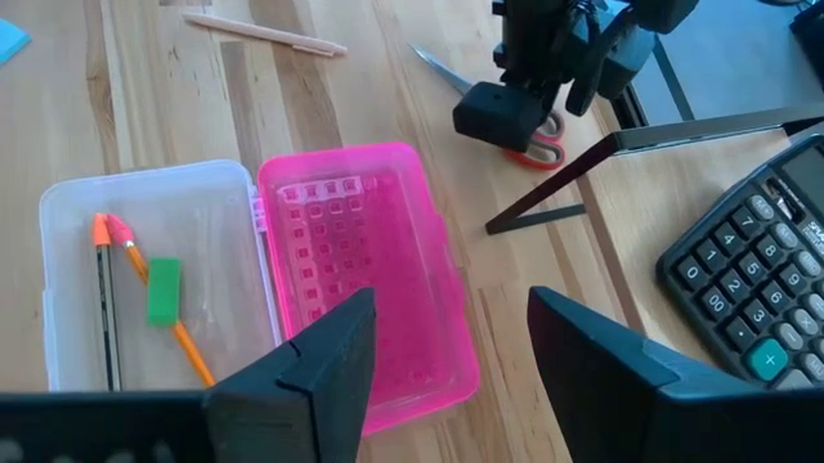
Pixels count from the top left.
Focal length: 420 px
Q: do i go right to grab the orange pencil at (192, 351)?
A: no
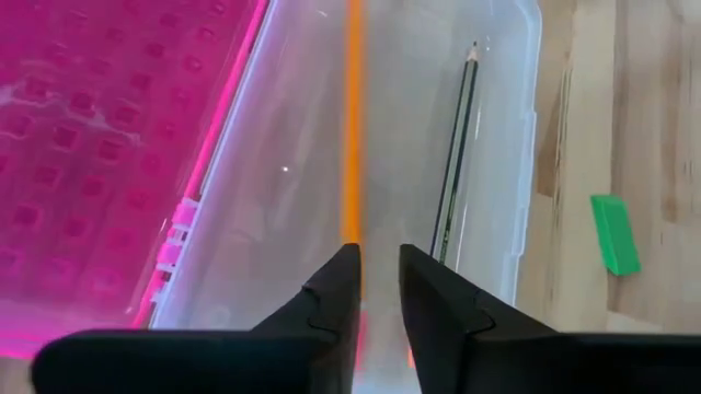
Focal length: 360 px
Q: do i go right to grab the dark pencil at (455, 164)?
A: yes
